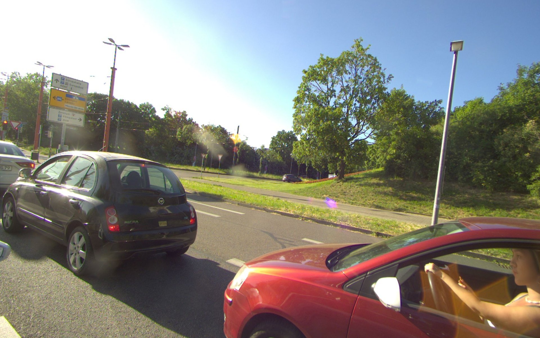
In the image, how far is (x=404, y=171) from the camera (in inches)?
831

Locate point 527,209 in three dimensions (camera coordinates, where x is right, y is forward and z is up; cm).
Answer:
(1314, 1421, -165)

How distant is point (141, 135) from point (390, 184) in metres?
62.4

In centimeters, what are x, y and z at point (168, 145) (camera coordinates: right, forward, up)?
(-2631, 7119, 774)

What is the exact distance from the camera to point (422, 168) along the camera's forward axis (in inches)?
781

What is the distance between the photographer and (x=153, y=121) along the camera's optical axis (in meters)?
71.9

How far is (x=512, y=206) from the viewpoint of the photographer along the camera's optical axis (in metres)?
14.8

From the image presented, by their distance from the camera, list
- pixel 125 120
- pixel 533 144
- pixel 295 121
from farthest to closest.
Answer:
pixel 125 120 → pixel 295 121 → pixel 533 144

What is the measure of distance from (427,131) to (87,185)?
21.5m

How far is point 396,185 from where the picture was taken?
20.0 metres

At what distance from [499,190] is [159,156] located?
69.2m

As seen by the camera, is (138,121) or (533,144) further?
(138,121)

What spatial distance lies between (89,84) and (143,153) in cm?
5220

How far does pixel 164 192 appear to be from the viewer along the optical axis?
404cm

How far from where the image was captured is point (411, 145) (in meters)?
20.5

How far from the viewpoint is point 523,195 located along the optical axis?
51.7 ft

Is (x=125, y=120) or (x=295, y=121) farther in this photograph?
(x=125, y=120)

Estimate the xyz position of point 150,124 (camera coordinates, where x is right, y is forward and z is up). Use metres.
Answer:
(-30.66, 70.72, 12.67)

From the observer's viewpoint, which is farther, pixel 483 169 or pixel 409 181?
pixel 409 181

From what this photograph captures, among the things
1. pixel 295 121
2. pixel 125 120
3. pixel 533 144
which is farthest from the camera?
pixel 125 120

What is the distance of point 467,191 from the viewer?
56.6 ft

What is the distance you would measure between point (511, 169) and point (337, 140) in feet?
33.5

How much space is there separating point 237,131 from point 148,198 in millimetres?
46618
